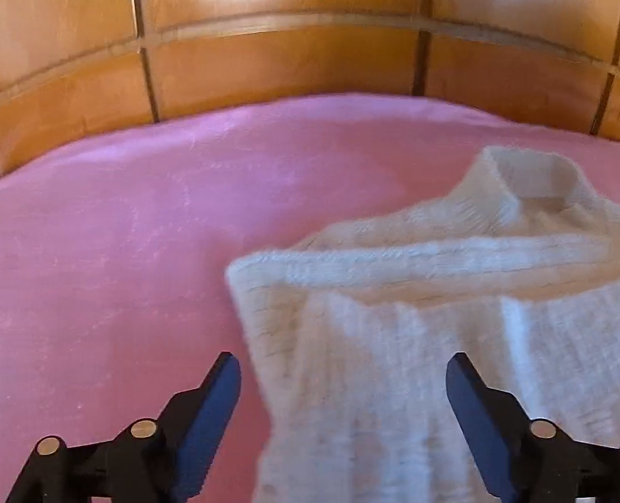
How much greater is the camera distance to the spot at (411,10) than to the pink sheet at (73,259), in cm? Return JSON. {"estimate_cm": 14.4}
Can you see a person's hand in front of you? No, there is no hand in view.
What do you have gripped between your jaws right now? Nothing, the jaws are open
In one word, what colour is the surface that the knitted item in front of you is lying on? Pink
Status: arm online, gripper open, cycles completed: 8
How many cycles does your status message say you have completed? 8 cycles
